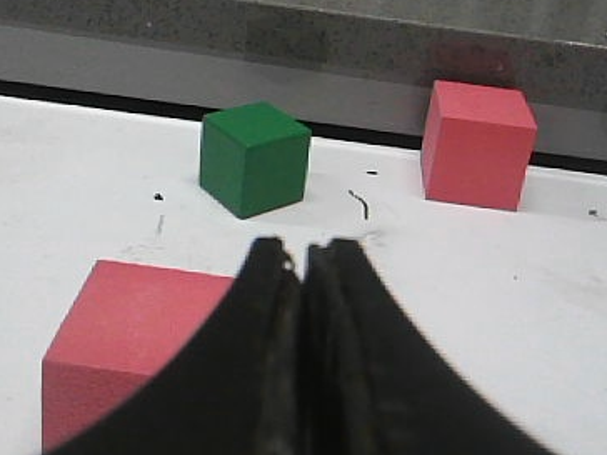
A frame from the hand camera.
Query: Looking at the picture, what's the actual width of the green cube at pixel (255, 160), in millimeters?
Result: 65 millimeters
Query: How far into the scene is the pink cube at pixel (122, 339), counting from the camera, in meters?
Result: 0.29 meters
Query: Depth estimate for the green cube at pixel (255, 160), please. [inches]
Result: 18 inches
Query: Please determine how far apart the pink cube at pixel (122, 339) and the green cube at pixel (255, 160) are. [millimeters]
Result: 189 millimeters
